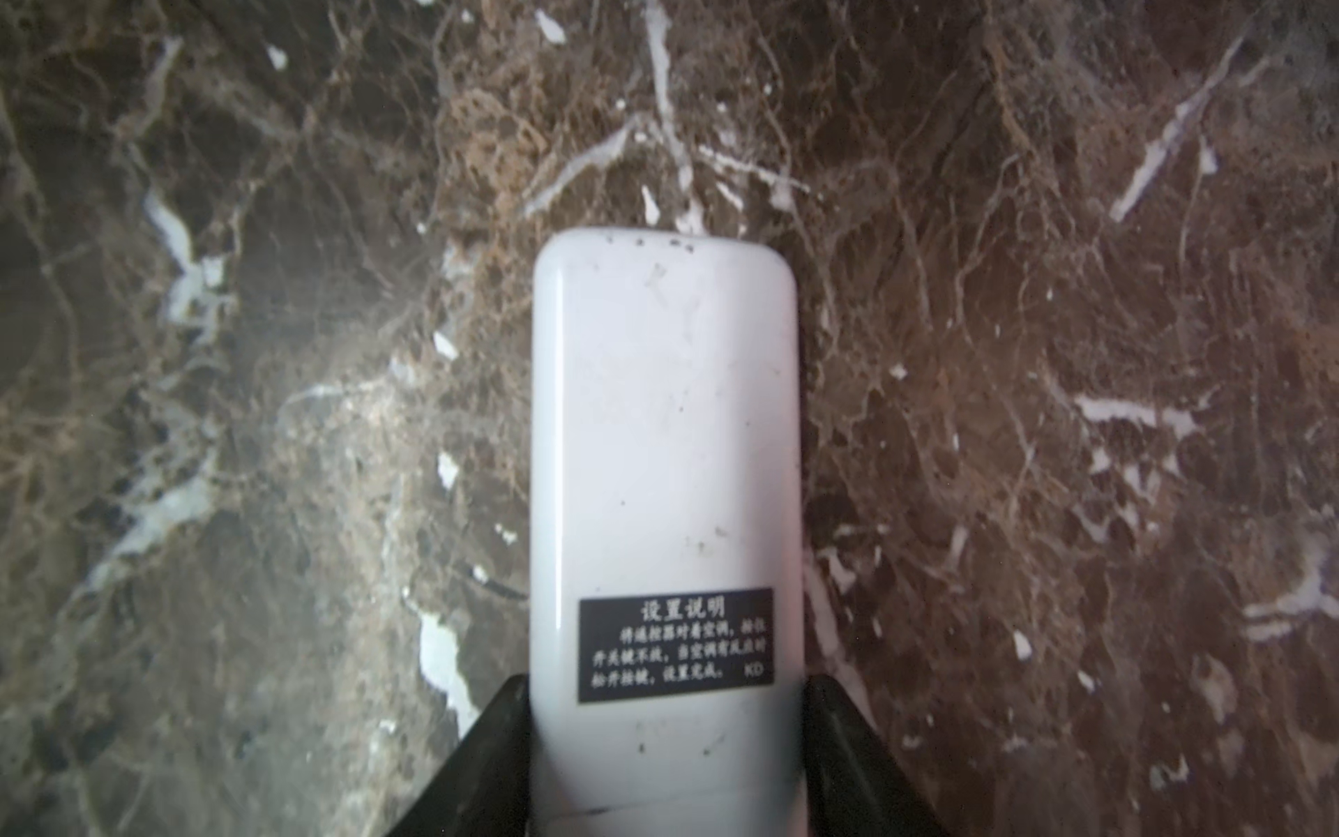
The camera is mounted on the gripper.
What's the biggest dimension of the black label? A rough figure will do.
My estimate is 4 cm.

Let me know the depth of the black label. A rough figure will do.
9 cm, roughly.

